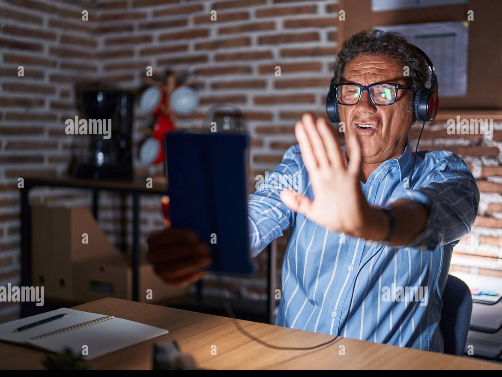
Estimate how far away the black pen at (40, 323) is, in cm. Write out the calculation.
Opposite edges: (13, 331), (66, 313)
Actual size across the view ~ 11.3 cm
Size in the image = sqrt((66 - 13)**2 + (331 - 313)**2) = 56 px
Focal length ~ 550 px
Depth = focal length * actual size / size in the image = 550 * 11.3 / 56 = 111.0 cm
